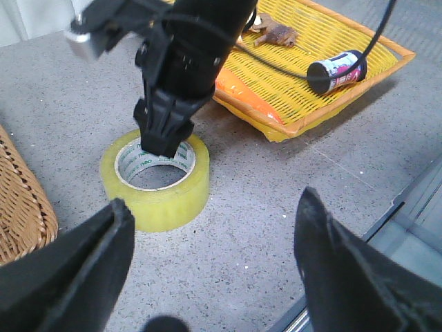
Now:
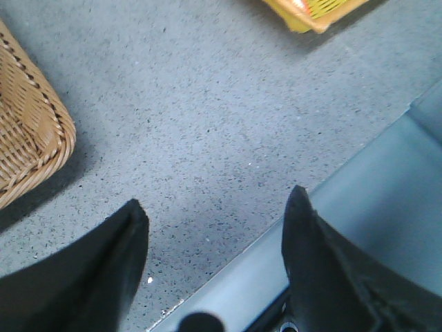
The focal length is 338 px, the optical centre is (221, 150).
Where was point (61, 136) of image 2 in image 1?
[42, 233]
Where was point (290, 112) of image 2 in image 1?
[276, 211]
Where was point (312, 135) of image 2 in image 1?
hidden
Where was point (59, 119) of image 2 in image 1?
[43, 217]
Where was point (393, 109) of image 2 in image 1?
[377, 206]
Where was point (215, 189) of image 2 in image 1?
[201, 293]
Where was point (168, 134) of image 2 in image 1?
[153, 237]
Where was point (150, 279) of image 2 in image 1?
out of view
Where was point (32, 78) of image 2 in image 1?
[26, 182]
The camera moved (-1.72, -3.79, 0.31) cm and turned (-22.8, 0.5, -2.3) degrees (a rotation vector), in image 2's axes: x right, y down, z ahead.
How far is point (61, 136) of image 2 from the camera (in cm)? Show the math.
In image 1: (42, 233)
Lens distortion: small
With the camera's turn undone = (42, 233) rotated by (22.8, -0.5, 2.3) degrees = (40, 89)
Disparity in y = 89 − 136 = -47 px
Pixels from centre = 89 − 150 = -61 px
Depth = (focal length × move down − pixels from centre × move ahead) / disparity = (338 × (-3.79) − (-61) × 0.31) / (-47) = (-1281.02 − (-18.91)) / (-47) = -1262.11 / (-47) = 26.9 cm
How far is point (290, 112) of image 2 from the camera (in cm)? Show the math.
In image 1: (276, 211)
Lens distortion: small
With the camera's turn undone = (276, 211) rotated by (22.8, -0.5, 2.3) degrees = (274, 77)
Disparity in y = 77 − 112 = -35 px
Pixels from centre = 77 − 150 = -73 px
Depth = (focal length × move down − pixels from centre × move ahead) / disparity = (338 × (-3.79) − (-73) × 0.31) / (-35) = (-1281.02 − (-22.63)) / (-35) = -1258.39 / (-35) = 36.0 cm
